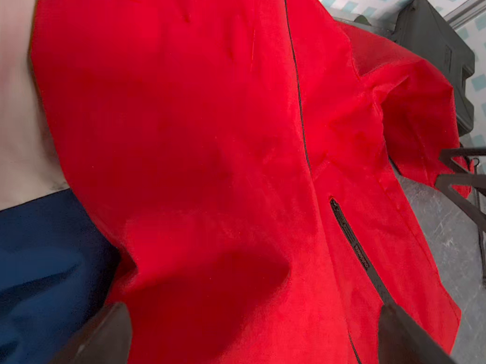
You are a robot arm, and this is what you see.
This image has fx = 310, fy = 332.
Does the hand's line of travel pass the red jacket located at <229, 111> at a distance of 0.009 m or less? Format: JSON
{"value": false}
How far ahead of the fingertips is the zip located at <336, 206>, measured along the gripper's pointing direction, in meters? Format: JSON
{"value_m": 0.278}
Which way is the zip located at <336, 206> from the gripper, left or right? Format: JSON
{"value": "right"}
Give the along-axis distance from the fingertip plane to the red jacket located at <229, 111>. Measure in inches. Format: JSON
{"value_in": 4.8}
